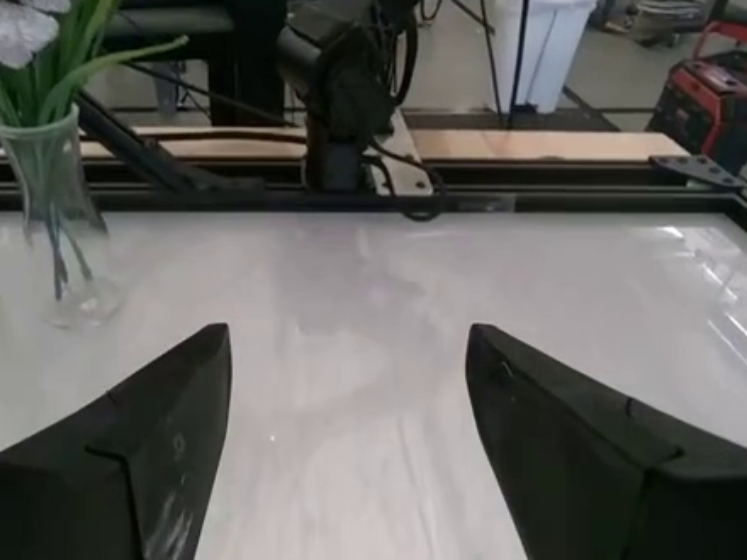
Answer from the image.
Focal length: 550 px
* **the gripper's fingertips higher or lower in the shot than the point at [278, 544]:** higher
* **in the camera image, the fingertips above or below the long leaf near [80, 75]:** below
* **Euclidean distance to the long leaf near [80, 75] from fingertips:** 0.23 m
